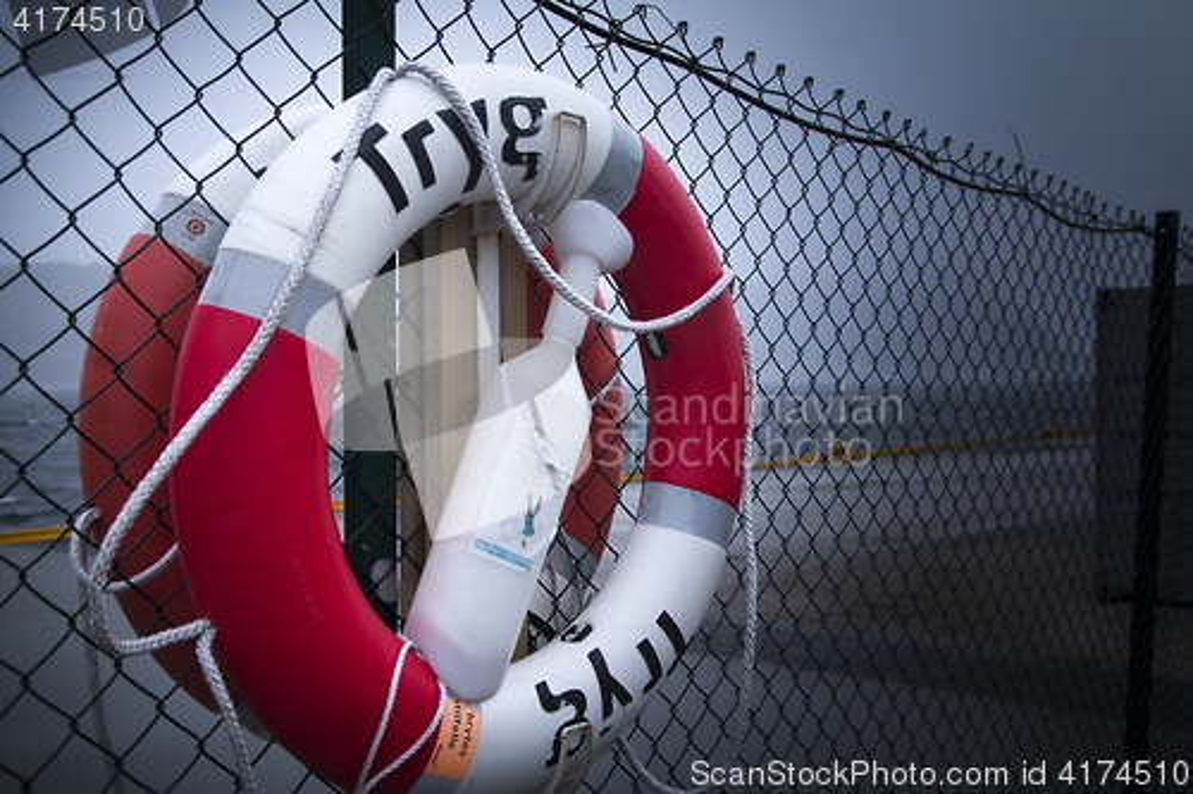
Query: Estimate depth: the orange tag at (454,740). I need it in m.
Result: About 0.996 m.
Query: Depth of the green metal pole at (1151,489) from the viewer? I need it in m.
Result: Estimated at 2.102 m.
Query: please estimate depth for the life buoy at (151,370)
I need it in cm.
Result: Maybe 108.1 cm.
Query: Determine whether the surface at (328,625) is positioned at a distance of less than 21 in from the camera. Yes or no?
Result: no
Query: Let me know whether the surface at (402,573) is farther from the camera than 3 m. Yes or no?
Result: no
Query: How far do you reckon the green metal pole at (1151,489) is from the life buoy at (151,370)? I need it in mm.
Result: That's roughly 2041 mm.
